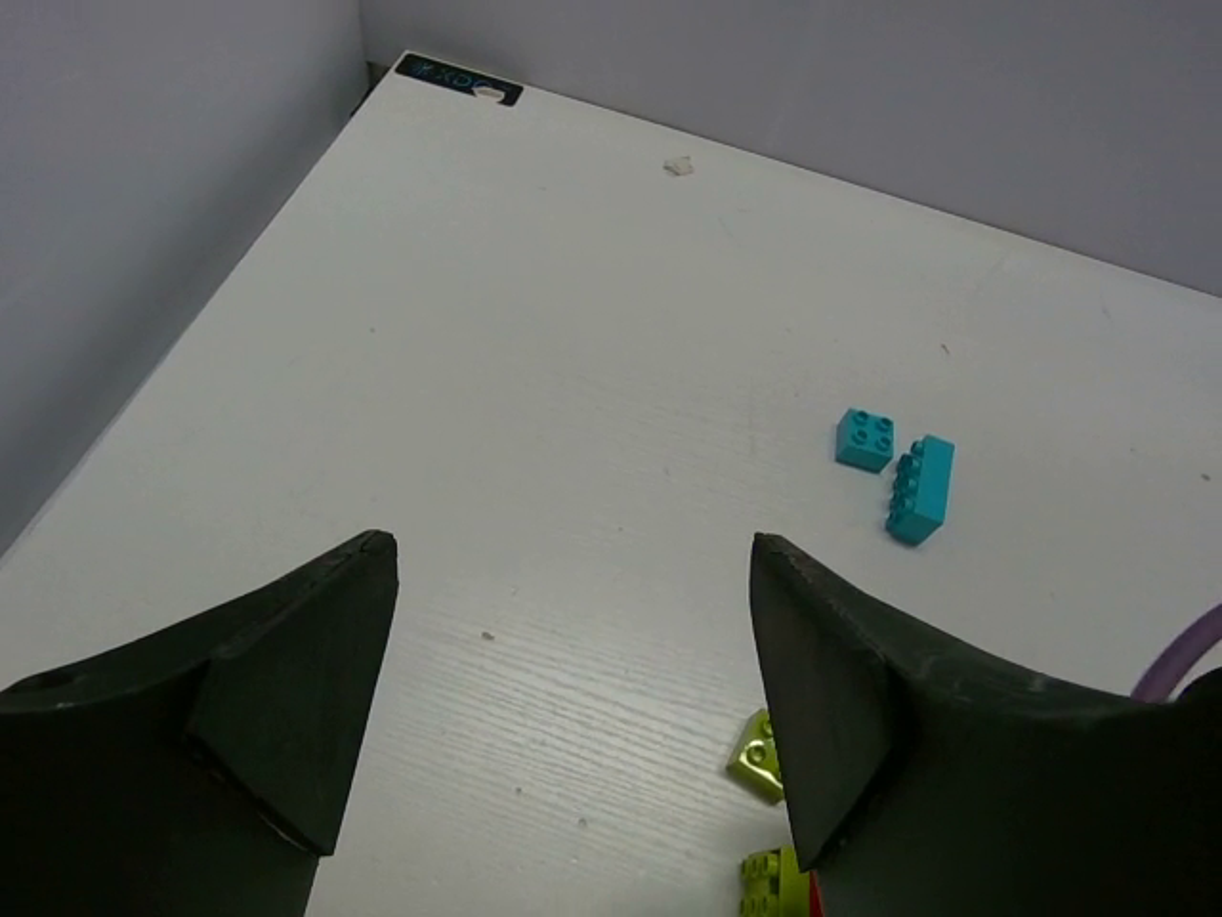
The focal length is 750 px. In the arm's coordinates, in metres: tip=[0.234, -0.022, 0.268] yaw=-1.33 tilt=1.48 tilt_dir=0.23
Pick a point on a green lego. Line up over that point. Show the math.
Green lego: pixel (753, 765)
Going straight down, the gripper lands at: (489, 793)
Offset right in the image ≈ 0.128 m
Offset up in the image ≈ 0.015 m
Image right, in the arm's axes = (cos(yaw), sin(yaw)) = (cos(-1.33), sin(-1.33)) = (0.238, -0.971)
Image up, in the arm's axes = (-sin(yaw), cos(yaw)) = (0.971, 0.238)
Move = offset right * image right + offset up * image up = 0.128 * (0.238, -0.971) + 0.015 * (0.971, 0.238) = (0.045, -0.121) m
Target = tip + move = (0.234, -0.022) + (0.045, -0.121) = (0.279, -0.143) m
Distance to move = sqrt(0.045^2 + (-0.121)^2) = 0.129 m
Already lined up (within 0.02 m)? 0.129 >= 0.02, so no
